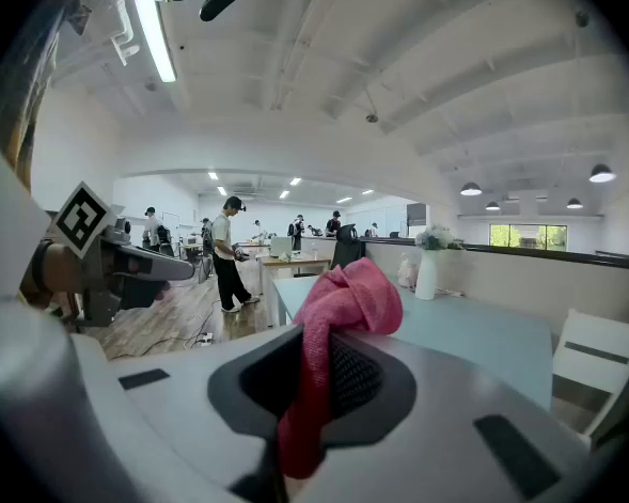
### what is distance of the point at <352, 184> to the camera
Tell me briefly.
Close to 3.34 m.

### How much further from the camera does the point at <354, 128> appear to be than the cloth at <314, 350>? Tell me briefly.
Estimated 2.88 m.

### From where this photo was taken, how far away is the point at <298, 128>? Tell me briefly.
That's 2.63 m.

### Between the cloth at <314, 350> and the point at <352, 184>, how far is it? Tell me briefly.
Best guess: 3.71 m.

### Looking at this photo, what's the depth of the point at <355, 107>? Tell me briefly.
That's 2.51 m.

